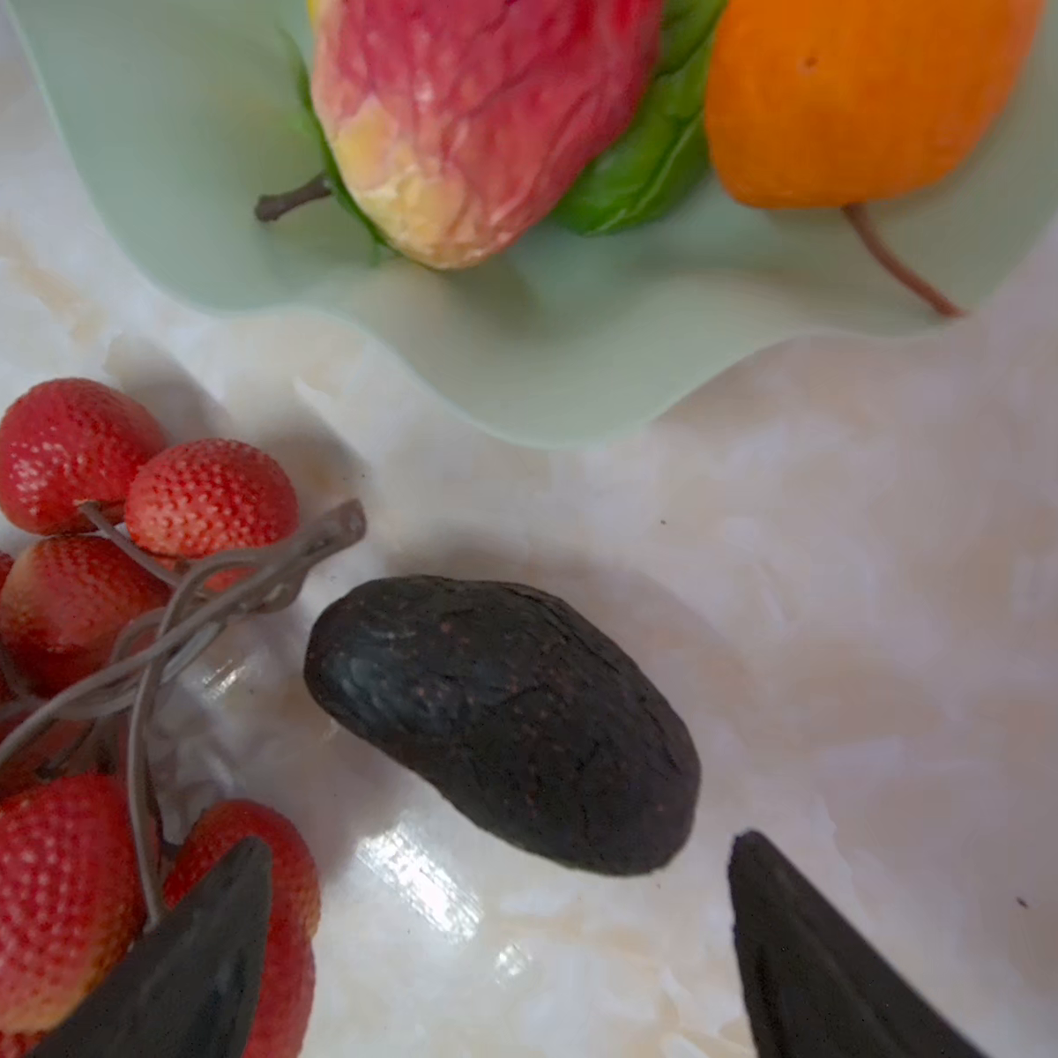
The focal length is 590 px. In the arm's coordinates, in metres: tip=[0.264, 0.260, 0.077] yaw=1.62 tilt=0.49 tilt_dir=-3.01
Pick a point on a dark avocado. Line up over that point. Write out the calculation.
Dark avocado: pixel (502, 725)
Going straight down, the gripper lands at: (493, 800)
Offset right in the picture ≈ 0.003 m
Offset up in the picture ≈ 0.015 m
Picture right, in the arm's axes = (cos(yaw), sin(yaw)) = (cos(1.62), sin(1.62)) = (-0.049, 0.999)
Picture up, in the arm's axes = (-sin(yaw), cos(yaw)) = (-0.999, -0.049)
Move = offset right × picture right + offset up × picture up = 0.003 × (-0.049, 0.999) + 0.015 × (-0.999, -0.049) = (-0.015, 0.002) m
New position = tip + move = (0.264, 0.260) + (-0.015, 0.002) = (0.249, 0.262) m
Distance to move = √((-0.015)² + 0.002²) = 0.015 m
Already lined up (within 0.02 m)? 0.015 < 0.02, so yes
